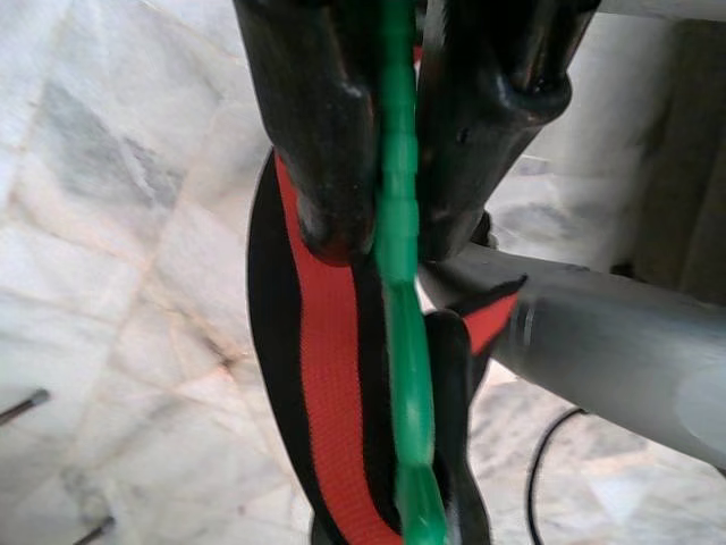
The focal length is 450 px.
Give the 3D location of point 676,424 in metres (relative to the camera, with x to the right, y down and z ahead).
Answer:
(0.161, 0.074, 0.229)

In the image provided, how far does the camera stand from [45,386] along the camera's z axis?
0.922 metres

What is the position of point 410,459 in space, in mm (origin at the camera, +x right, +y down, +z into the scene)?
(7, 26, 65)

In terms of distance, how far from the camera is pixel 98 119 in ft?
2.392

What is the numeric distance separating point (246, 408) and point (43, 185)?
579 millimetres

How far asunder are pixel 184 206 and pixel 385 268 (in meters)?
0.808

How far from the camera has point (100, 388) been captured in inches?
36.84

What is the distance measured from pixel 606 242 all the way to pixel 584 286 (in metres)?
0.766

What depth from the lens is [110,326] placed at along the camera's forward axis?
0.883 m

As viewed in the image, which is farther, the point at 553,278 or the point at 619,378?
the point at 553,278

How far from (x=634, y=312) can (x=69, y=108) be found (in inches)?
32.75

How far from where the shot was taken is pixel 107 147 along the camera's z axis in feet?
2.453

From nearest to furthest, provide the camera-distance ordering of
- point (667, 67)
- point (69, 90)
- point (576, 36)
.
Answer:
point (576, 36)
point (69, 90)
point (667, 67)

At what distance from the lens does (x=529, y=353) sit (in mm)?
297

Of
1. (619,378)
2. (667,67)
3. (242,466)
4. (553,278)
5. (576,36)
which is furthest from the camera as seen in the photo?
(242,466)

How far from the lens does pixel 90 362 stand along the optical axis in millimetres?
910

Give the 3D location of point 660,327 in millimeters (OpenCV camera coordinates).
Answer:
(158, 25, 237)

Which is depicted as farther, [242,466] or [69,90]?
[242,466]

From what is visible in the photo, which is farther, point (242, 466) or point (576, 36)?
point (242, 466)

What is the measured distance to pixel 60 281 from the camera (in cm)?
84.0

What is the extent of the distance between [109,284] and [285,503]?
695 millimetres

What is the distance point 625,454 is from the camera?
1.167 meters

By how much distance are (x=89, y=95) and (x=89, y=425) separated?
677mm
